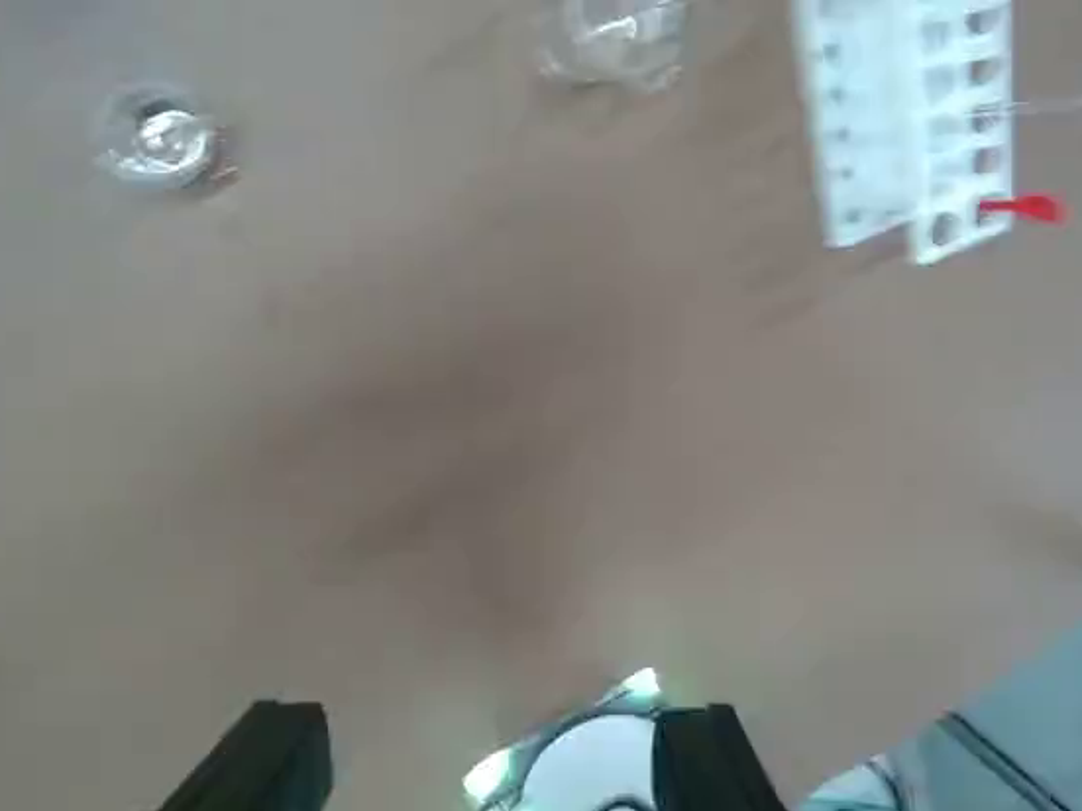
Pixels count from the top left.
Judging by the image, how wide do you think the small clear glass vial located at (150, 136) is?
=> 2.5 inches
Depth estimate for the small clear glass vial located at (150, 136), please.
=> 16.9 inches
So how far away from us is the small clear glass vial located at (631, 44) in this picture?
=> 19.0 inches
